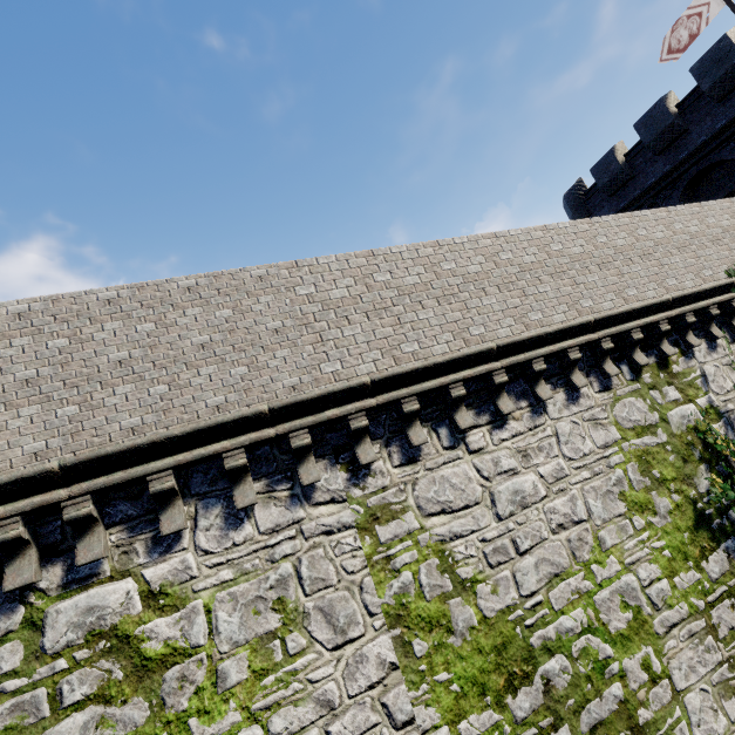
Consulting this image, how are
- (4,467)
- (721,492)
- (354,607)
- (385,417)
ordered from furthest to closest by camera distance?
(721,492) > (385,417) > (354,607) > (4,467)

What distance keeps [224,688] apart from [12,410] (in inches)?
182

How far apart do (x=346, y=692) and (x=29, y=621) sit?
4.21 meters

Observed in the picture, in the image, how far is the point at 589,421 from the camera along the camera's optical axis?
313 inches

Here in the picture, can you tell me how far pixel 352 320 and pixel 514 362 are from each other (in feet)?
10.9

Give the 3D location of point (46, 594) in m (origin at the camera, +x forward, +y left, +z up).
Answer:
(4.84, 4.12, -2.92)

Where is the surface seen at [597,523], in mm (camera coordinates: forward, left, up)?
(7208, -4409, -2988)

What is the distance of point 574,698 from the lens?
240 inches

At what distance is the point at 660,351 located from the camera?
357 inches

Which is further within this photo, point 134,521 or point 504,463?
point 504,463

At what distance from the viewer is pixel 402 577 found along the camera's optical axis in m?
6.01

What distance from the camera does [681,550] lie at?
750cm

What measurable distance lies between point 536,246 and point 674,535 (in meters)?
6.64

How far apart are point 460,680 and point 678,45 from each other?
87.6 feet

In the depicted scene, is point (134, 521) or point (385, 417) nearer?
point (134, 521)

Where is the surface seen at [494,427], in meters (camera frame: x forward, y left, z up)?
(7.31, -2.46, -1.16)

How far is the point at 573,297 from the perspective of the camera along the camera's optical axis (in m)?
8.31

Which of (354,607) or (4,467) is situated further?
(354,607)

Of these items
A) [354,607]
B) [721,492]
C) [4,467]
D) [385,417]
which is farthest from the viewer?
[721,492]

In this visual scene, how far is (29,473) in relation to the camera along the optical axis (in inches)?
187

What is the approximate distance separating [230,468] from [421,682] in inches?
168

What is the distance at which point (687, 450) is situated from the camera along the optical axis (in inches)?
330

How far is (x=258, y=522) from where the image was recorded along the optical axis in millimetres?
5730
